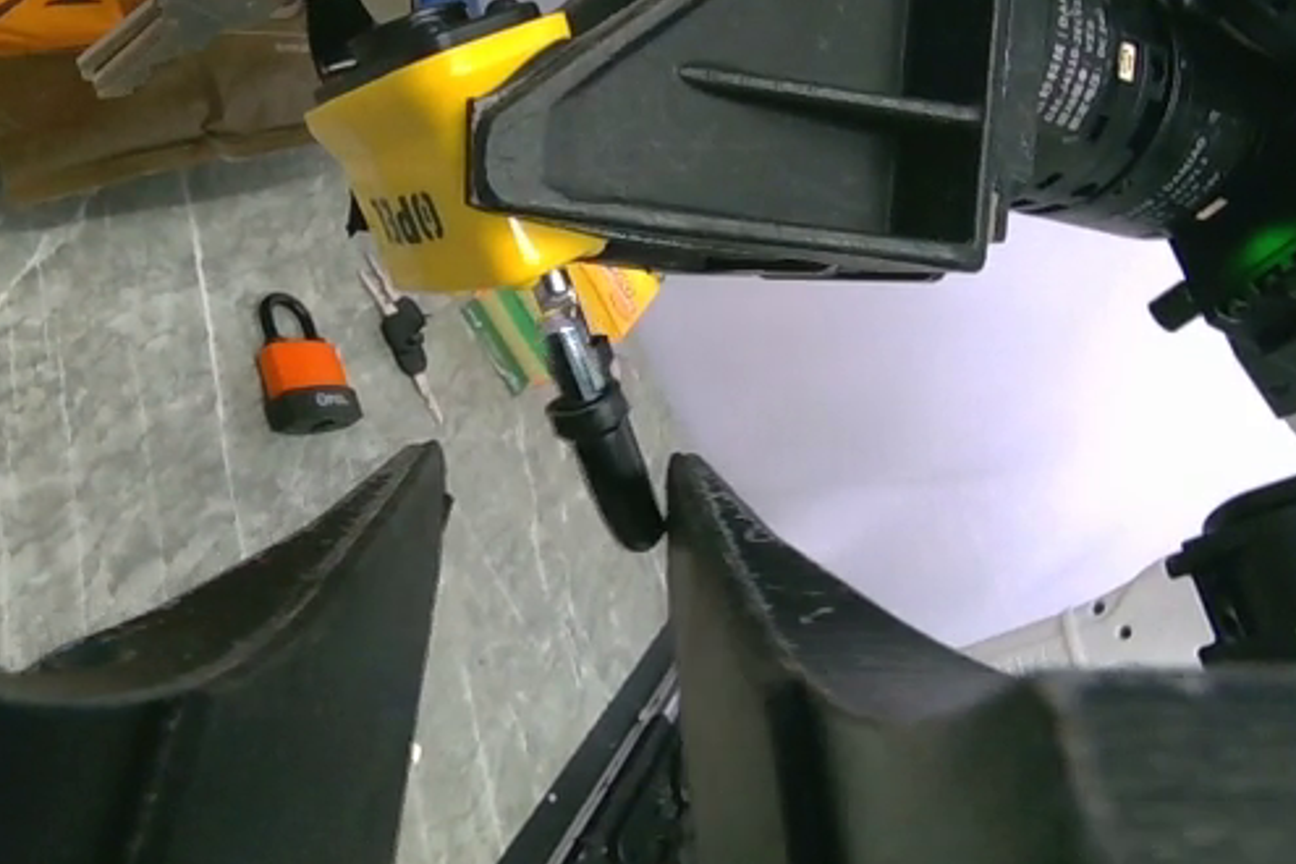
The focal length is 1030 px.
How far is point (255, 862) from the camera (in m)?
0.07
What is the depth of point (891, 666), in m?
0.07
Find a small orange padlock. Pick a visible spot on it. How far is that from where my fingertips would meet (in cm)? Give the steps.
Where the fingertips would meet: pixel (552, 471), depth ≈ 14.9 cm
Small orange padlock: pixel (310, 396), depth ≈ 48.2 cm
Forward = object depth − fingertip depth = 48.2 − 14.9 = 33.3 cm
Right of the fingertips ≈ -12.7 cm
Down from the fingertips ≈ 0.4 cm
Straight-line distance = √(forward² + right² + down²) = √(33.3² + (-12.7)² + 0.4²) = 35.6 cm
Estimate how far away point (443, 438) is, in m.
0.59
